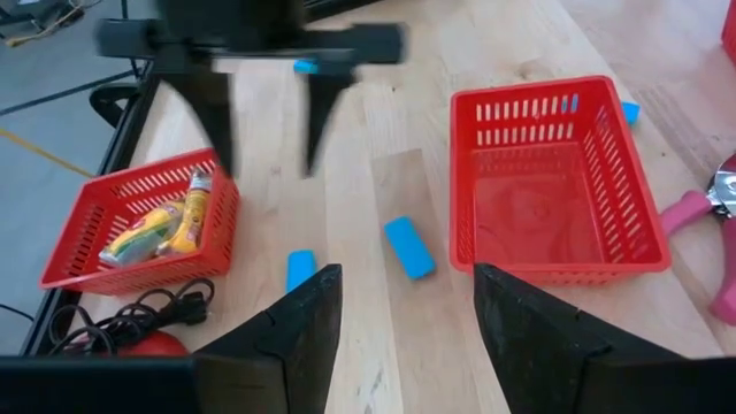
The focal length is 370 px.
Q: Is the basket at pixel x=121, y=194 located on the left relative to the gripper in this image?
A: Yes.
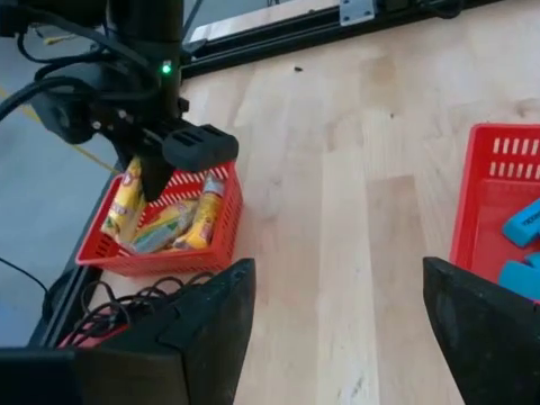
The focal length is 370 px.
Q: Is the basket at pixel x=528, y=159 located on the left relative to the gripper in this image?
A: No.
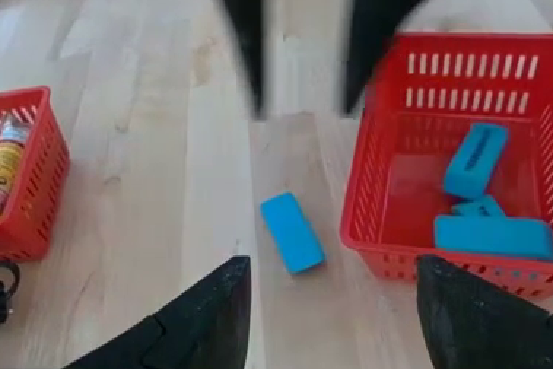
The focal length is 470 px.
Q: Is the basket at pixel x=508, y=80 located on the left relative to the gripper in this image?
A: No.
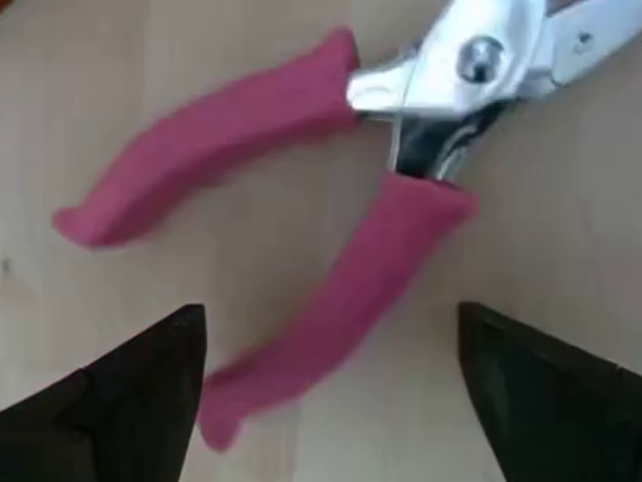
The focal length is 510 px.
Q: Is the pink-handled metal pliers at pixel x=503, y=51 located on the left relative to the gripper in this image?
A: No.
